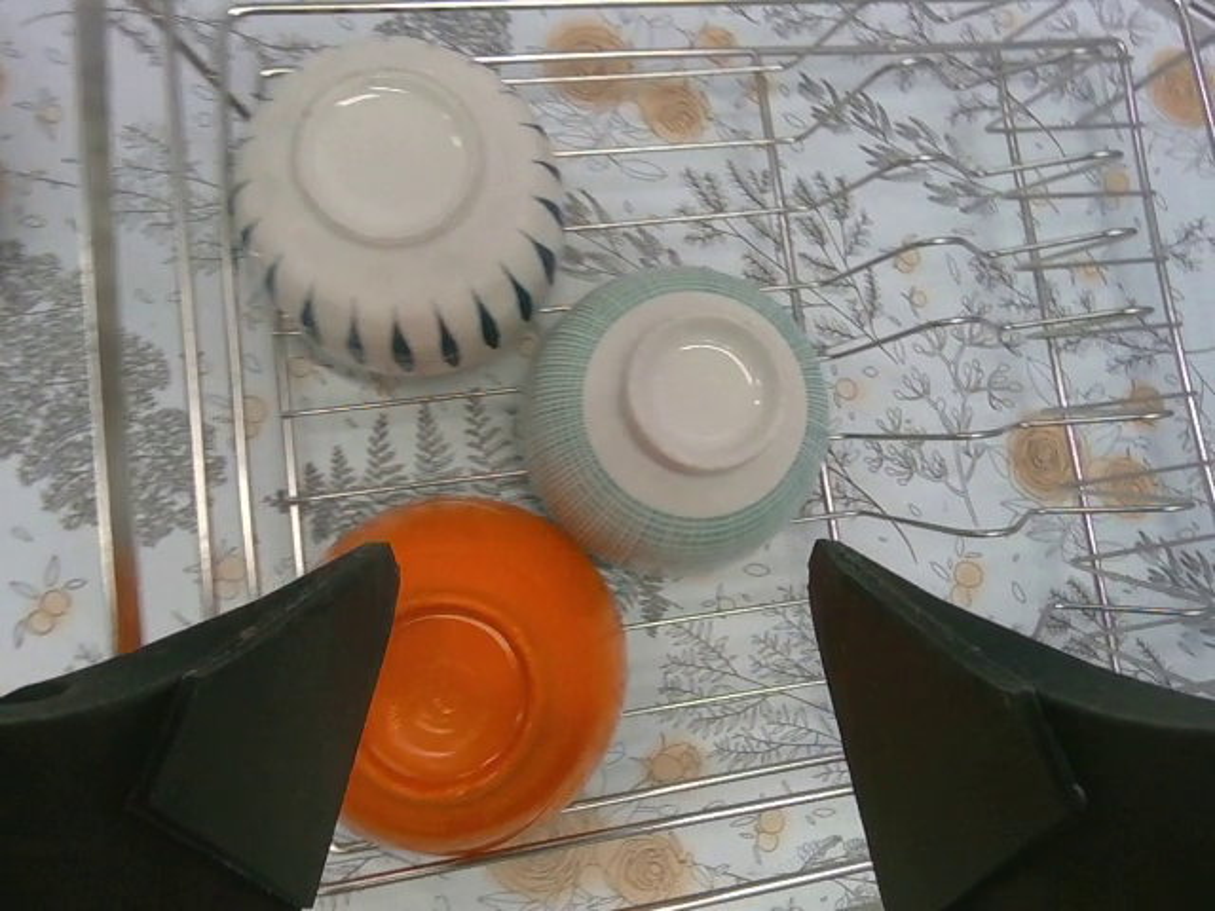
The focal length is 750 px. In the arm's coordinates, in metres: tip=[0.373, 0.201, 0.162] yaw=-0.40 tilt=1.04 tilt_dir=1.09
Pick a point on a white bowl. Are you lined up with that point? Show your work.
White bowl: pixel (399, 185)
Spot straight below the gripper: (569, 569)
Gap right in the image ≈ -0.053 m
Gap up in the image ≈ 0.111 m
Image right, in the arm's axes = (cos(yaw), sin(yaw)) = (cos(-0.40), sin(-0.40)) = (0.921, -0.389)
Image up, in the arm's axes = (-sin(yaw), cos(yaw)) = (0.389, 0.921)
Move = gap right × image right + gap up × image up = -0.053 × (0.921, -0.389) + 0.111 × (0.389, 0.921) = (-0.006, 0.123) m
Target = tip + move = (0.373, 0.201) + (-0.006, 0.123) = (0.367, 0.324) m
Length of the move = √((-0.006)² + 0.123²) = 0.123 m
Lined up (within 0.02 m)? 0.123 ≥ 0.02, so no
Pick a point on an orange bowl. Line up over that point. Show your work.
Orange bowl: pixel (500, 691)
Spot straight below the gripper: (569, 569)
Gap right in the image ≈ -0.021 m
Gap up in the image ≈ -0.034 m
Image right, in the arm's axes = (cos(yaw), sin(yaw)) = (cos(-0.40), sin(-0.40)) = (0.921, -0.389)
Image up, in the arm's axes = (-sin(yaw), cos(yaw)) = (0.389, 0.921)
Move = gap right × image right + gap up × image up = -0.021 × (0.921, -0.389) + (-0.034) × (0.389, 0.921) = (-0.033, -0.023) m
Target = tip + move = (0.373, 0.201) + (-0.033, -0.023) = (0.340, 0.178) m
Length of the move = √((-0.033)² + (-0.023)²) = 0.040 m
Already lined up (within 0.02 m)? 0.040 ≥ 0.02, so no
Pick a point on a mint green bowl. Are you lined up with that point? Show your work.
Mint green bowl: pixel (676, 412)
Spot straight below the gripper: (569, 569)
Gap right in the image ≈ 0.029 m
Gap up in the image ≈ 0.045 m
Image right, in the arm's axes = (cos(yaw), sin(yaw)) = (cos(-0.40), sin(-0.40)) = (0.921, -0.389)
Image up, in the arm's axes = (-sin(yaw), cos(yaw)) = (0.389, 0.921)
Move = gap right × image right + gap up × image up = 0.029 × (0.921, -0.389) + 0.045 × (0.389, 0.921) = (0.044, 0.030) m
Target = tip + move = (0.373, 0.201) + (0.044, 0.030) = (0.417, 0.231) m
Length of the move = √(0.044² + 0.030²) = 0.053 m
Lined up (within 0.02 m)? 0.053 ≥ 0.02, so no
